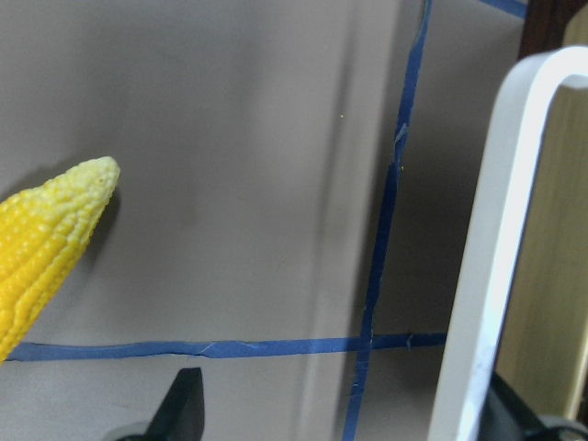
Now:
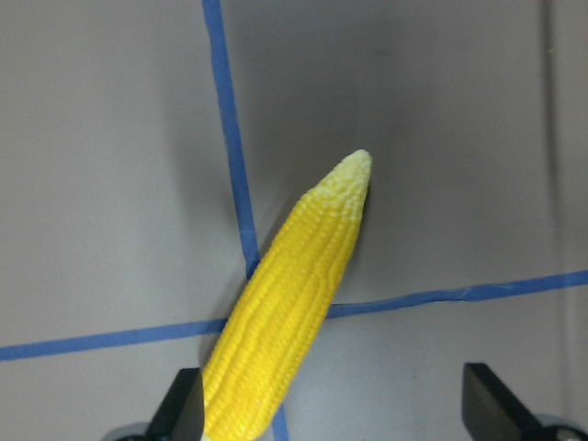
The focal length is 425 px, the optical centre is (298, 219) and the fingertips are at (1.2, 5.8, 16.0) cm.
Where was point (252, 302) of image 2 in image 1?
out of view
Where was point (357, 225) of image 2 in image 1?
[78, 248]
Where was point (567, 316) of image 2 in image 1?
[306, 383]
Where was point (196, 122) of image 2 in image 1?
out of view
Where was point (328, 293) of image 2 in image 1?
[11, 330]
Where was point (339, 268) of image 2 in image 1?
[36, 299]
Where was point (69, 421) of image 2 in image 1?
out of view
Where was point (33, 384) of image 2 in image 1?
out of view
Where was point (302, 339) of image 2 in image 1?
out of view
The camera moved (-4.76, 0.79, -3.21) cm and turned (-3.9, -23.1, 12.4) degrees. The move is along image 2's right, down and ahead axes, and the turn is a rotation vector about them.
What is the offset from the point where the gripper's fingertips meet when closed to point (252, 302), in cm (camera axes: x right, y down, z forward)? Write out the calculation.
In image 1: out of view, so can't triangulate
Depth ≈ 24.6 cm
Right of the camera = (x - centre x) * depth / focal length = (252 - 298) * 24.6 / 425 = -2.7 cm
Down from the camera = (y - centre y) * depth / focal length = (302 - 219) * 24.6 / 425 = 4.8 cm
Offset = (right, down, depth) - fingertips = (-2.7, 4.8, 24.6) - (1.2, 5.8, 16.0) = (-3.9, -1.0, 8.6) cm
Would the fingertips close on that exact spot? no
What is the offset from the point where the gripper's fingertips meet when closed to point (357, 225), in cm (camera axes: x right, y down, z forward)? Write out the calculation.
In image 1: (78, 248)
Lens distortion: small
Corrected for the turn = (78, 248) rotated by (3.9, 23.1, -12.4) degrees = (272, 241)
Disparity in x = 272 - 357 = -85 px
Pixels from centre = 272 - 298 = -26 px
Depth = (focal length * move right - pixels from centre * move ahead) / disparity = (425 * (-4.76) - (-26) * (-3.21)) / (-85) = (-2023 - 83.46) / (-85) = -2106.46 / (-85) = 24.8 cm
Right of the camera = (x - centre x) * depth / focal length = (357 - 298) * 24.8 / 425 = 3.4 cm
Down from the camera = (y - centre y) * depth / focal length = (225 - 219) * 24.8 / 425 = 0.4 cm
Offset = (right, down, depth) - fingertips = (3.4, 0.4, 24.8) - (1.2, 5.8, 16.0) = (2.2, -5.4, 8.8) cm
Would the fingertips close on that exact spot? no
